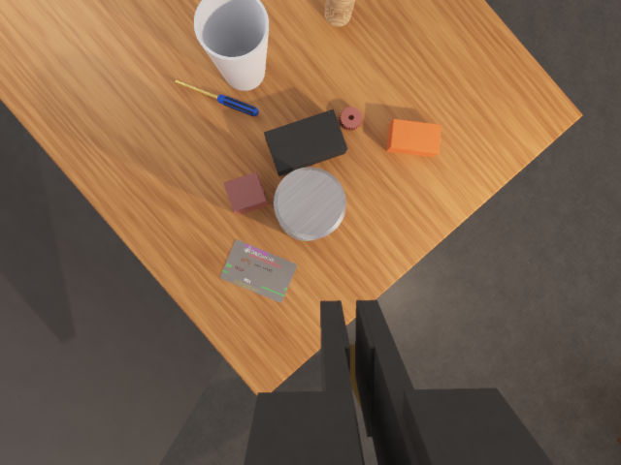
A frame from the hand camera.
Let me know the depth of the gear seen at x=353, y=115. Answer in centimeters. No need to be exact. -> Maybe 47cm.
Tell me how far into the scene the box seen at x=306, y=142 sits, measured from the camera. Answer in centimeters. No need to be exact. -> 45cm, roughly.
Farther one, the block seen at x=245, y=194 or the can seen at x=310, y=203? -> It would be the block.
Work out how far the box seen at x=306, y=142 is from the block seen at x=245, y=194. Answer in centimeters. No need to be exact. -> That's roughly 10cm.
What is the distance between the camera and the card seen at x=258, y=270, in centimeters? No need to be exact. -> 47cm.
